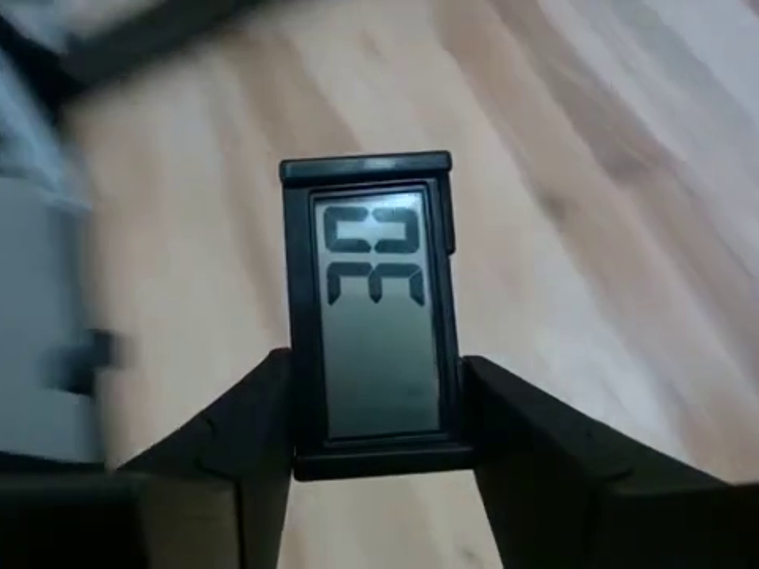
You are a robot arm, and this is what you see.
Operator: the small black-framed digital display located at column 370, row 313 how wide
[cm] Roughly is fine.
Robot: 3
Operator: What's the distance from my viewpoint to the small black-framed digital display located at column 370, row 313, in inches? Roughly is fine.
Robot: 4
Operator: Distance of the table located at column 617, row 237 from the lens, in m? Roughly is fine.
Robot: 0.30
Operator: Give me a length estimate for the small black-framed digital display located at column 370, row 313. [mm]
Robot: 65
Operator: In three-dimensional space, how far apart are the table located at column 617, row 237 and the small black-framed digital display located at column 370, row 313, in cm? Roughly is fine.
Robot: 25
